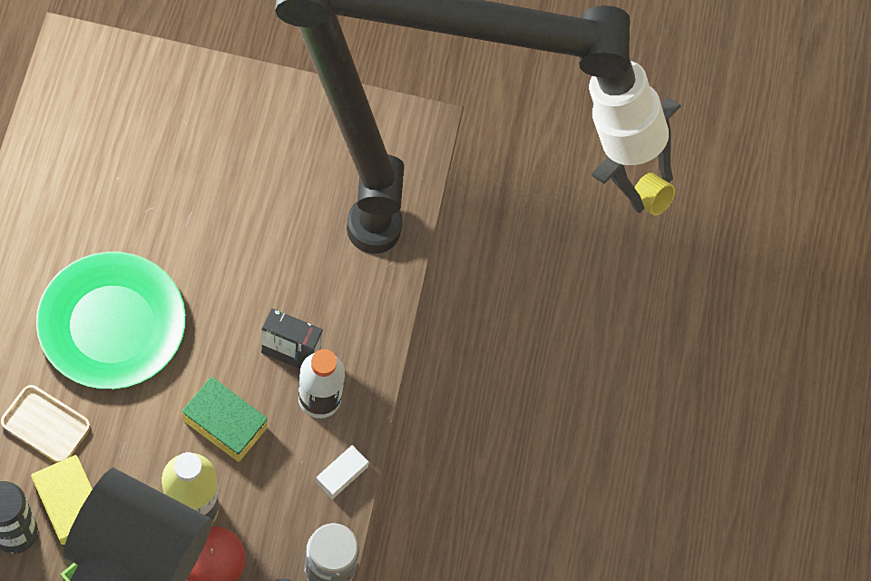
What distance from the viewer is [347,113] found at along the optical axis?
6.569 feet

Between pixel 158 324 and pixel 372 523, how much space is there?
0.850 meters

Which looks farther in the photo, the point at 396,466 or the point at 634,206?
the point at 396,466

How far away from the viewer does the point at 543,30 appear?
1.895 metres

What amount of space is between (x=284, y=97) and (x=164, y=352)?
15.76 inches

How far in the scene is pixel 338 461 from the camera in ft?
7.189

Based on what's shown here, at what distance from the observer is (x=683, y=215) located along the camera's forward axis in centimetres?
326.5

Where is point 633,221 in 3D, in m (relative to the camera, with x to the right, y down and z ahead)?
(0.360, -0.125, 3.250)

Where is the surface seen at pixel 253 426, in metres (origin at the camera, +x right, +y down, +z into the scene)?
(-0.222, 0.166, 2.183)

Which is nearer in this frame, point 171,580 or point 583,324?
point 171,580

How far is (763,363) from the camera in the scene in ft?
10.398

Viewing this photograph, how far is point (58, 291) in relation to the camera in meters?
2.248

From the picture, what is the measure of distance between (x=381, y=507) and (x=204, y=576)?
3.074 feet

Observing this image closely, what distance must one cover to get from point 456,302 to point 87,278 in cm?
101.4

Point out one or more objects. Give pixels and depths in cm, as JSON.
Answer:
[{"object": "sponge", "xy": [63, 493], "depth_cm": 213.7}, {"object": "tray", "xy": [45, 424], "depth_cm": 219.4}]

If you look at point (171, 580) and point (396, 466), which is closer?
point (171, 580)

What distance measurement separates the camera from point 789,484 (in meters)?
3.088

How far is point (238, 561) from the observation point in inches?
82.59
